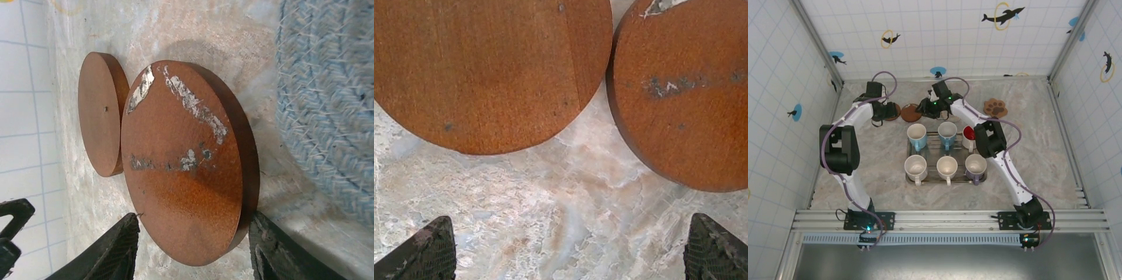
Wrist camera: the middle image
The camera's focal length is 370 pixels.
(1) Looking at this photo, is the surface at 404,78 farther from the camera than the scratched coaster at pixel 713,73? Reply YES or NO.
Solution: NO
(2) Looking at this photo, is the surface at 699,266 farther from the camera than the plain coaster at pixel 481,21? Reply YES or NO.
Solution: NO
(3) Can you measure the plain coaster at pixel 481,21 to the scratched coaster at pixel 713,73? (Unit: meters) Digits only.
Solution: 0.108
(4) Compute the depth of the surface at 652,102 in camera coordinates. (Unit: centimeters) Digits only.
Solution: 16.6
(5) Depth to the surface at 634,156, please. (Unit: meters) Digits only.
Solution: 0.178
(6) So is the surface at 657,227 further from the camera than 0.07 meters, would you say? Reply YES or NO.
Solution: YES
